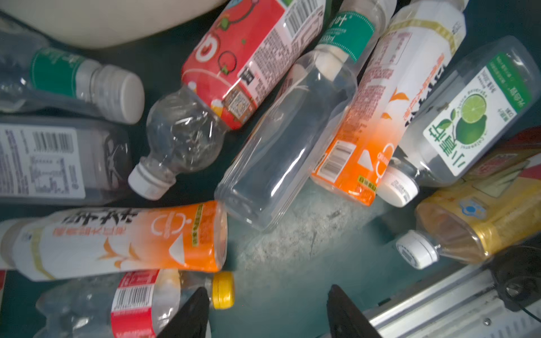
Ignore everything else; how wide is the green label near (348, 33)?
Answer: Approximately 3.1 centimetres.
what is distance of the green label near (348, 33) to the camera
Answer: Maybe 14.0 centimetres.
